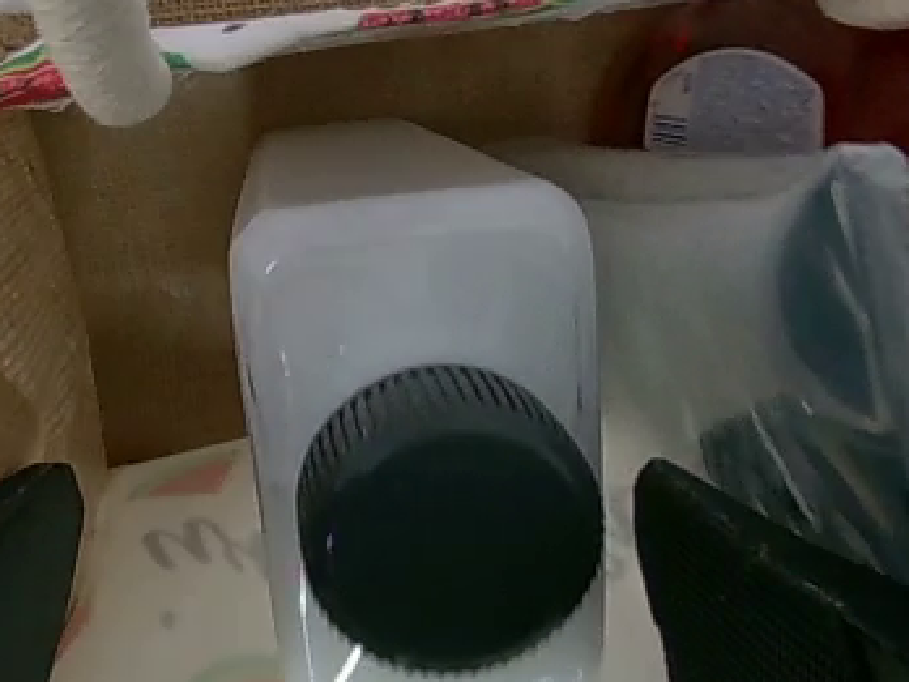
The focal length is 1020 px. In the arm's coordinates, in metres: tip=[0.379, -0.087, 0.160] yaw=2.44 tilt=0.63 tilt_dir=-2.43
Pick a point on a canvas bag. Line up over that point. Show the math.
Canvas bag: pixel (22, 262)
Where the gripper would land: (346, 488)
Gap right in the image ≈ -0.056 m
Gap up in the image ≈ 0.026 m
Image right, in the arm's axes = (cos(yaw), sin(yaw)) = (cos(2.44), sin(2.44)) = (-0.764, 0.645)
Image up, in the arm's axes = (-sin(yaw), cos(yaw)) = (-0.645, -0.764)
Move = gap right × image right + gap up × image up = -0.056 × (-0.764, 0.645) + 0.026 × (-0.645, -0.764) = (0.026, -0.056) m
New position = tip + move = (0.379, -0.087) + (0.026, -0.056) = (0.405, -0.143) m
Distance to move = √(0.026² + (-0.056)²) = 0.062 m
Lined up before moving (within 0.02 m)? 0.062 ≥ 0.02, so no
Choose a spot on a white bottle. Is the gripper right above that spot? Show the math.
White bottle: pixel (411, 270)
Where the gripper would land: (346, 488)
Gap right in the image ≈ 0.006 m
Gap up in the image ≈ 0.035 m
Image right, in the arm's axes = (cos(yaw), sin(yaw)) = (cos(2.44), sin(2.44)) = (-0.764, 0.645)
Image up, in the arm's axes = (-sin(yaw), cos(yaw)) = (-0.645, -0.764)
Move = gap right × image right + gap up × image up = 0.006 × (-0.764, 0.645) + 0.035 × (-0.645, -0.764) = (-0.027, -0.023) m
New position = tip + move = (0.379, -0.087) + (-0.027, -0.023) = (0.352, -0.110) m
Distance to move = √((-0.027)² + (-0.023)²) = 0.035 m
Lined up (within 0.02 m)? 0.035 ≥ 0.02, so no
